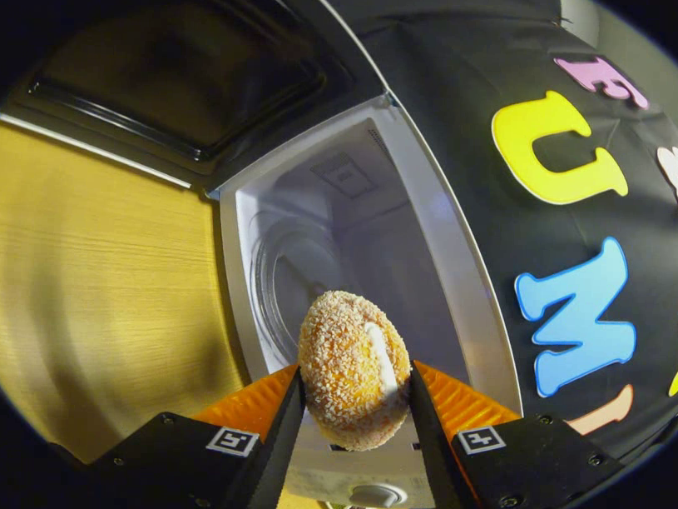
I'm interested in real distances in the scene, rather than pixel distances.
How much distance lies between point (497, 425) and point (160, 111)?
0.944ft

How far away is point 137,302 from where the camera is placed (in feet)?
0.541

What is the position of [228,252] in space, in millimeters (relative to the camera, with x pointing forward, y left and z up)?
(245, 109, 2)

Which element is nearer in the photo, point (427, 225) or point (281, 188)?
point (427, 225)

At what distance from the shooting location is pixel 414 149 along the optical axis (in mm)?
170

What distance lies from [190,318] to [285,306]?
0.314ft

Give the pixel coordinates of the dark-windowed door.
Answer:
[187,77]

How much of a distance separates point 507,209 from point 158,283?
53.2cm

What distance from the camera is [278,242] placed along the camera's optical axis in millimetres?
283

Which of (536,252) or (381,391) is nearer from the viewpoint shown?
(381,391)

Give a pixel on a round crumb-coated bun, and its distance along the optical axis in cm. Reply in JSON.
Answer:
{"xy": [353, 368], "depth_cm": 10.7}

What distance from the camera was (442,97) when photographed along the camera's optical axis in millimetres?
425

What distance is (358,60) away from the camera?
150mm

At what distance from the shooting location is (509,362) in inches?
4.86

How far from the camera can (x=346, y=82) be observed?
0.173 m

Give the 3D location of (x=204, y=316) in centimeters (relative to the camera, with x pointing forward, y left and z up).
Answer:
(21.8, 12.6, -6.5)

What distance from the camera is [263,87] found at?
0.162 m

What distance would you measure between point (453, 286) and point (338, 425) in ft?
0.351

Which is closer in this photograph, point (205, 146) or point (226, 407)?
point (226, 407)
